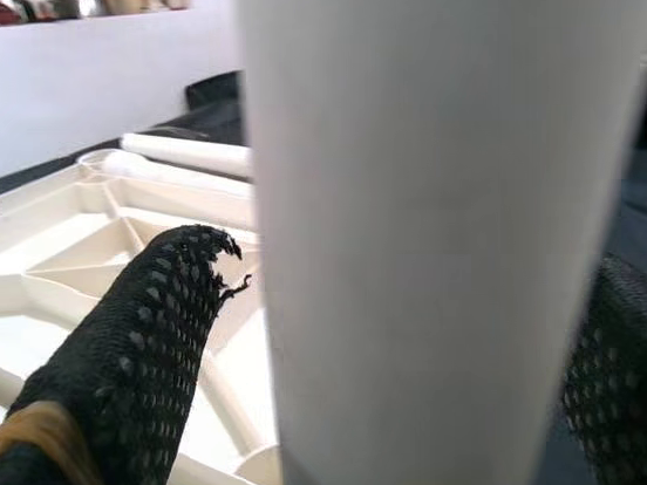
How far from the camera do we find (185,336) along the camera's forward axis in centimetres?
7.4

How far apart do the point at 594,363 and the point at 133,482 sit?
0.062 meters

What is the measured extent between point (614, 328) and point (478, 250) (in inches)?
1.31

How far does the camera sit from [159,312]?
0.226 feet

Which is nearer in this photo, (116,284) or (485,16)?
(485,16)

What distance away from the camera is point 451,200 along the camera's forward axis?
41 millimetres

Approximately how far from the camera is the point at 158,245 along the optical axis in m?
0.087

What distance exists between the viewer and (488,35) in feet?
0.117

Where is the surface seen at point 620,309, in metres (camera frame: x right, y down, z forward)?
(0.040, 0.009, 0.064)

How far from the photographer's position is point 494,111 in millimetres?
38

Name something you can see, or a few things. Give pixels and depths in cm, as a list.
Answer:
- leg (450,223): 4.2 cm

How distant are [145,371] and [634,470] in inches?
2.58

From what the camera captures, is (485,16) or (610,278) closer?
(485,16)

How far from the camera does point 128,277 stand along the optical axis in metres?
0.076

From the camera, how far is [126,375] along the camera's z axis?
60 millimetres

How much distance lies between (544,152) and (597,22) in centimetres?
1.2

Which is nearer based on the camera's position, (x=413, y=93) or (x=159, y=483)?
(x=413, y=93)

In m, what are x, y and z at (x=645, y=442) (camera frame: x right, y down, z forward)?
(0.041, 0.025, 0.060)
